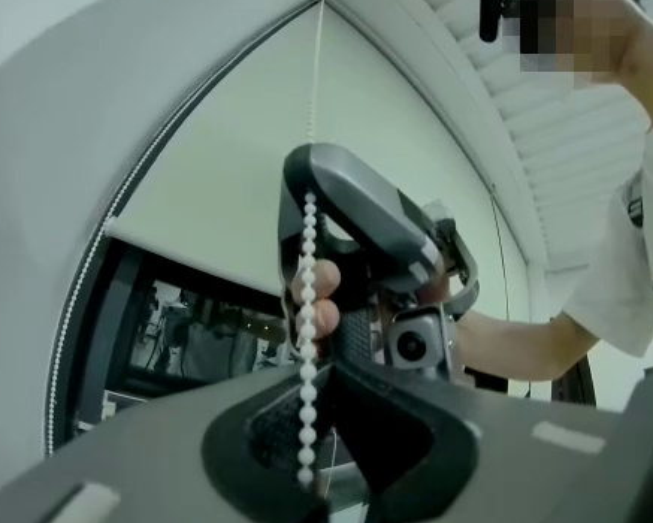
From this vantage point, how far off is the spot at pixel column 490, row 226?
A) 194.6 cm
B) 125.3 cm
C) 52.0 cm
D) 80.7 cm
B
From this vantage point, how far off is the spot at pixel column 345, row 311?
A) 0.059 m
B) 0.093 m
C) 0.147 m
C
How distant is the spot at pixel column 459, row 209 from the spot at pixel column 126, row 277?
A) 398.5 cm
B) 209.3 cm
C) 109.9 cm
C
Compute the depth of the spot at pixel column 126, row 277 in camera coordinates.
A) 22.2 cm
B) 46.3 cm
A
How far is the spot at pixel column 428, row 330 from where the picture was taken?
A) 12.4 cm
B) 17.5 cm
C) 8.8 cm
A
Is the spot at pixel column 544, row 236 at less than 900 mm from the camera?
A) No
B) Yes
A
